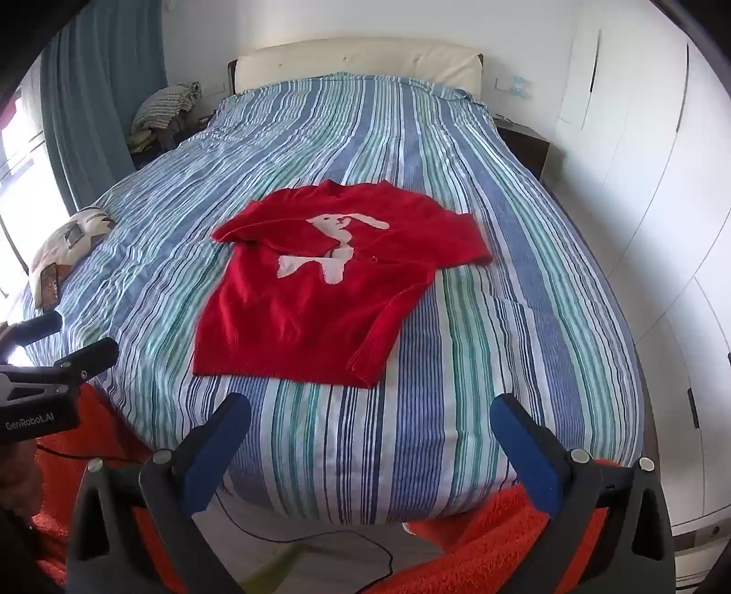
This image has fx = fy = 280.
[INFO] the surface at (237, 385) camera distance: 31.2 cm.
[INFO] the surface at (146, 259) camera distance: 46.8 cm.
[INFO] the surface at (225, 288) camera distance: 40.5 cm.
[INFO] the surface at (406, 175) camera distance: 64.7 cm.
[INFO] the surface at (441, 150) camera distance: 80.6 cm.
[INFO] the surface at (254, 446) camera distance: 28.5 cm.
